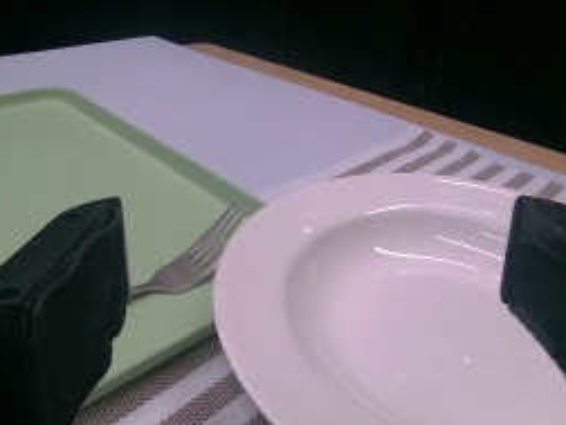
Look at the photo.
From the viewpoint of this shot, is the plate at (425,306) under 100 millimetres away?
no
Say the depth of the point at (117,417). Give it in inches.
7.4 inches
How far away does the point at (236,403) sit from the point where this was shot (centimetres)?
19.7 centimetres
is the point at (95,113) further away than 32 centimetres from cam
yes
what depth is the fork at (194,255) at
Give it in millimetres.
275 millimetres
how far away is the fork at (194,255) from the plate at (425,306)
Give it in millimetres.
126 millimetres
